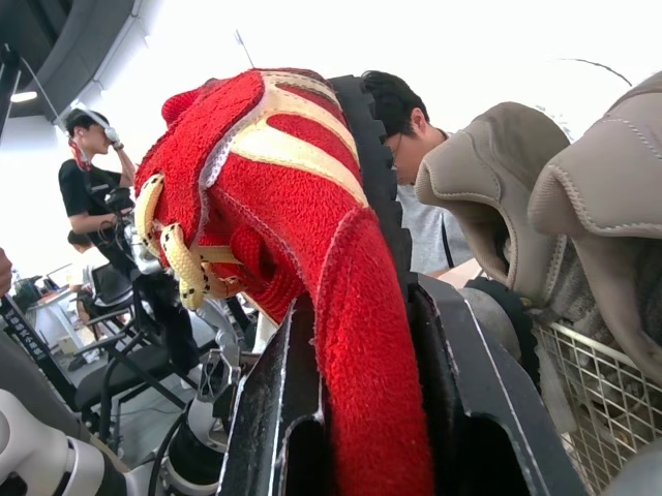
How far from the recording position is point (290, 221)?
73 millimetres

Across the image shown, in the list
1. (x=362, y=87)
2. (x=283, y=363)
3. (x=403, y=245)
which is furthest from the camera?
(x=362, y=87)

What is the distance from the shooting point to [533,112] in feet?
0.692

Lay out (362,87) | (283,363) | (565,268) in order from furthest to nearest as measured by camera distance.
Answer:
(565,268) → (362,87) → (283,363)

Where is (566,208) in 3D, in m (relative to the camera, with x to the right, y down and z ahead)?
(0.086, -0.016, 0.146)

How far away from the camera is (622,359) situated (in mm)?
186

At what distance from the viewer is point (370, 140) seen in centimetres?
10.6

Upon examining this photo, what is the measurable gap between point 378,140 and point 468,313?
0.054 metres

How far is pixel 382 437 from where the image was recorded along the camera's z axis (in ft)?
0.182

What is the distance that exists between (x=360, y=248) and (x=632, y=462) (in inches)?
5.78

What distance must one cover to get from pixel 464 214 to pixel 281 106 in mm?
188

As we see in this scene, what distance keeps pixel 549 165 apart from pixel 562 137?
0.079 metres

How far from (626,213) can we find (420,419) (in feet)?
0.363

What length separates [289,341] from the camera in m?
0.066

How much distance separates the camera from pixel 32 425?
0.897 feet

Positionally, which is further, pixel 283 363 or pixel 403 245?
pixel 403 245

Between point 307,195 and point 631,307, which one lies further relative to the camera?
point 631,307

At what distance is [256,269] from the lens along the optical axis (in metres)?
0.093

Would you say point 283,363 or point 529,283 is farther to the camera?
point 529,283

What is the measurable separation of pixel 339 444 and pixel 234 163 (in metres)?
0.058

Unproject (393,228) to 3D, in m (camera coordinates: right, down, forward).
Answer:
(0.014, -0.005, 0.089)

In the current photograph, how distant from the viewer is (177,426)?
1.155 feet

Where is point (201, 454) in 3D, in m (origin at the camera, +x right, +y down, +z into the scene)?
(-0.104, 0.165, 0.333)
